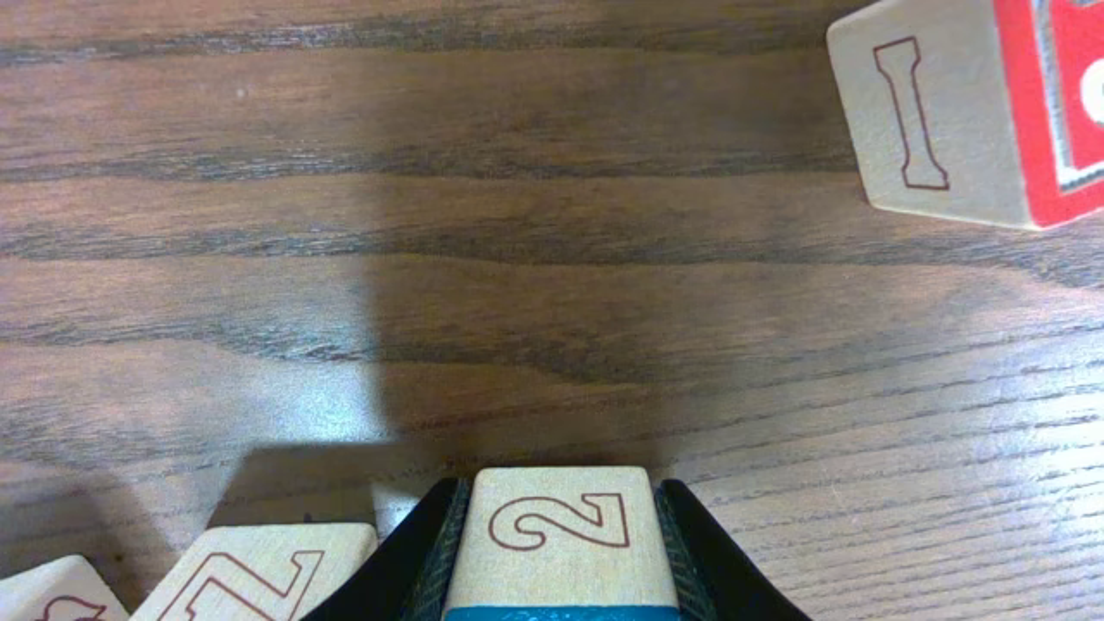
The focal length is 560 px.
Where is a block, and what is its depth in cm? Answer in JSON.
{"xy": [561, 559], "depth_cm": 7.5}
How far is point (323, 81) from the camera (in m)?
0.080
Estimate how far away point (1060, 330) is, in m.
0.098
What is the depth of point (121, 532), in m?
0.096
